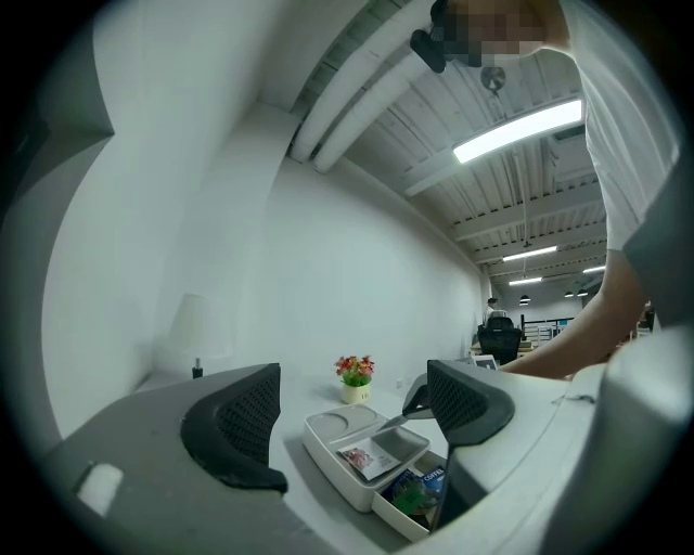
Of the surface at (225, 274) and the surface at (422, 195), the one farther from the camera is the surface at (422, 195).
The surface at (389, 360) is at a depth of 1.6 m.
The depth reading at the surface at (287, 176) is 1.2 m.
